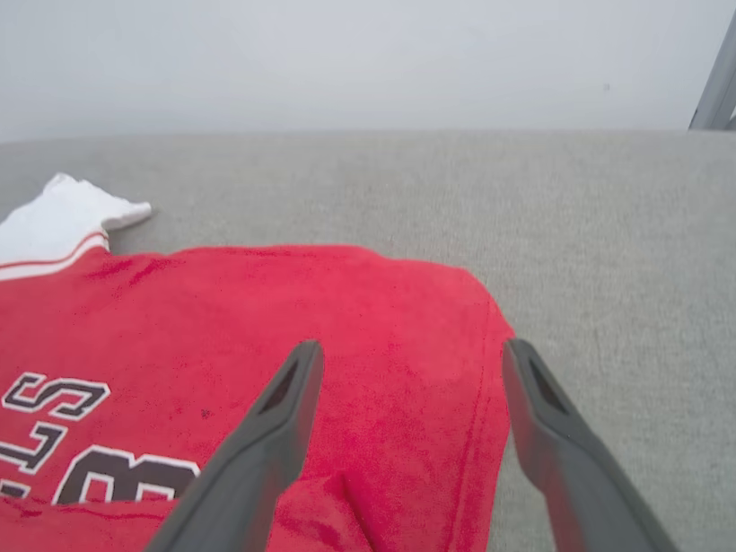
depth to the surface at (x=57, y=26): 55.0 centimetres
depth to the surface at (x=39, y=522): 21.5 centimetres
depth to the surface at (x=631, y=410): 20.9 centimetres
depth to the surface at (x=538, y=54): 49.4 centimetres
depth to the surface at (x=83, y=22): 54.4 centimetres
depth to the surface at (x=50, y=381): 27.7 centimetres
